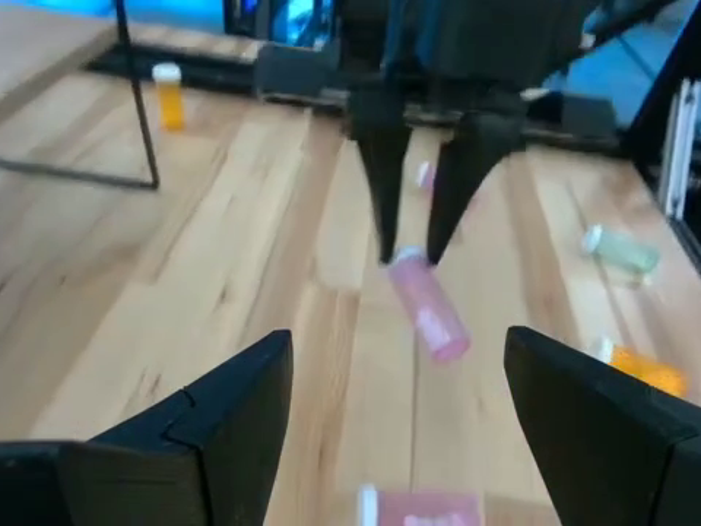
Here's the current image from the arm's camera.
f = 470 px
depth reading for the surface at (81, 322): 32.6 cm.
nearer of the surface at (636, 116) and the surface at (634, 406): The surface at (634, 406).
the surface at (222, 252) distance from viewpoint: 39.3 cm.
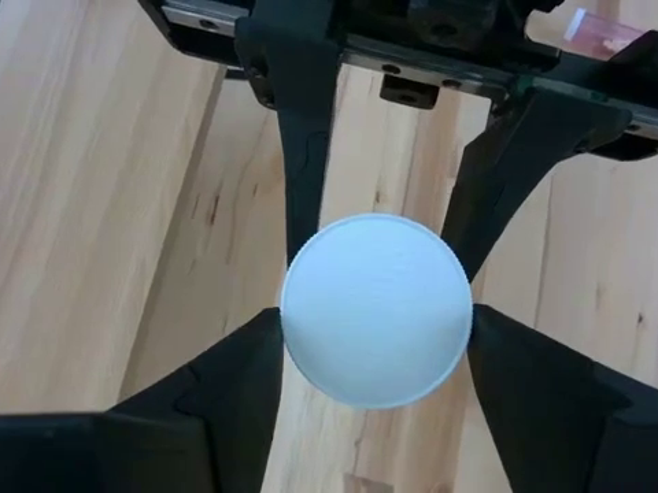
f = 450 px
depth reading for the surface at (354, 271): 10.2 cm.
nearer of the surface at (211, 166) and the surface at (461, 228): The surface at (461, 228).
the surface at (159, 193) distance from viewpoint: 27.4 cm.
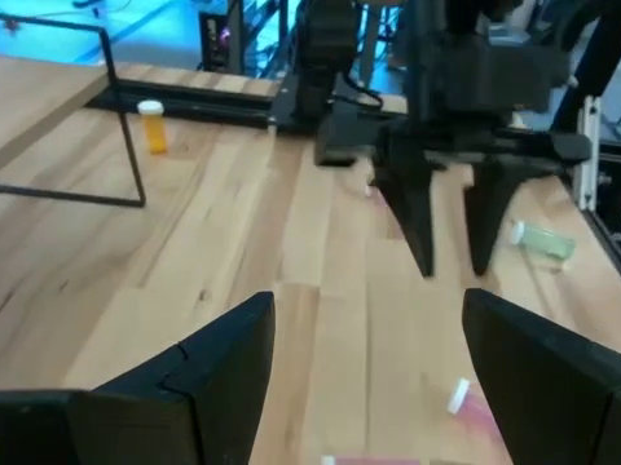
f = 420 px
depth reading for the surface at (519, 366): 7.7 cm.
nearer of the surface at (478, 105) and the surface at (14, 43): The surface at (478, 105).
the surface at (132, 43) distance from viewpoint: 309.0 cm.
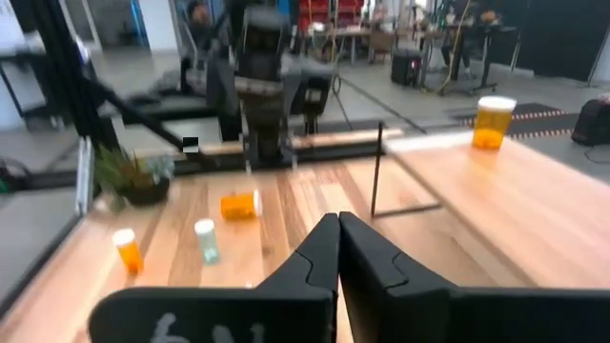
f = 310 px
depth reading for the surface at (13, 239): 51.3 cm.
nearer of the surface at (275, 189) and the surface at (284, 80): The surface at (284, 80).
the surface at (397, 32) distance from viewpoint: 455.4 cm.
